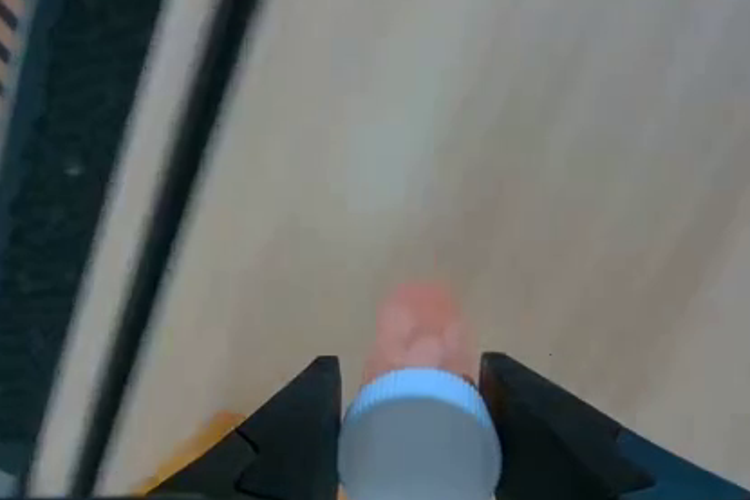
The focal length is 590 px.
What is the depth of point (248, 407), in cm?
18.5
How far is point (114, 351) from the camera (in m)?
0.210
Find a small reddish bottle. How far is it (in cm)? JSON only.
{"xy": [414, 334], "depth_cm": 17.2}
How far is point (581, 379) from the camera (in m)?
0.166
